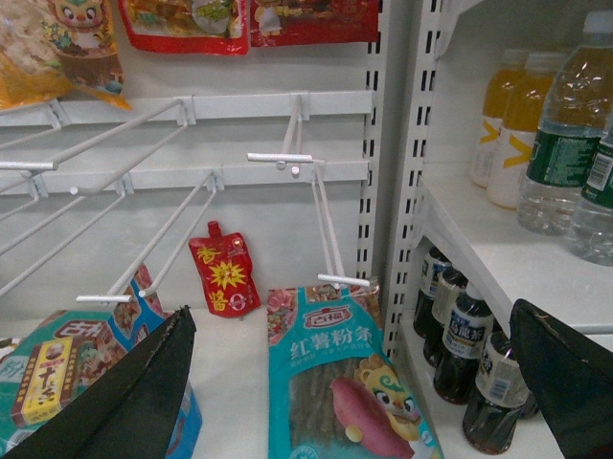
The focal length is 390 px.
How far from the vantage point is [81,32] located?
418mm

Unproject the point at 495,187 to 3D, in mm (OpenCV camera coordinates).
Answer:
(235, -68, 500)

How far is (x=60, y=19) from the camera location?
16.18 inches

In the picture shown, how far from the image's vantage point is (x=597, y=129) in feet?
1.205

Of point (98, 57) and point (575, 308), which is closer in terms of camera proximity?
point (575, 308)

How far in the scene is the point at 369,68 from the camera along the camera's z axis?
52.9 cm

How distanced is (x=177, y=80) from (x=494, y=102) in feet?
1.358

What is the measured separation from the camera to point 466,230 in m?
0.452

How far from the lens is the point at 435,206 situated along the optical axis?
0.536 metres

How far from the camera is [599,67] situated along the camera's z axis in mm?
356

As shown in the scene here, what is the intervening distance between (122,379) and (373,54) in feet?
1.777

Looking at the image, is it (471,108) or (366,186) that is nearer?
(471,108)

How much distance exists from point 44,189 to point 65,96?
14.2 cm

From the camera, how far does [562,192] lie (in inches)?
16.03

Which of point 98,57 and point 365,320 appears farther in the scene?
point 365,320

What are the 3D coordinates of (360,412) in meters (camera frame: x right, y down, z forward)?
(0.054, 0.207, 0.458)

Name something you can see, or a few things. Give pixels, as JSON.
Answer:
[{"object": "water", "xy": [566, 144]}]

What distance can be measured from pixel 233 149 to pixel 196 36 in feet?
0.505
